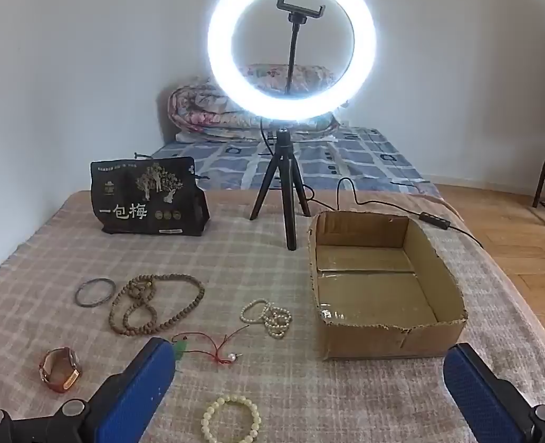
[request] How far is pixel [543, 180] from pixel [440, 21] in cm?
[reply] 116
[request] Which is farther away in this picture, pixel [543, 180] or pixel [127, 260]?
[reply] pixel [543, 180]
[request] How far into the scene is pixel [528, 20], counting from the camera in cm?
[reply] 123
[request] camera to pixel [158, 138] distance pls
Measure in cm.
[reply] 131
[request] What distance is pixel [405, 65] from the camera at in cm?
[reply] 155
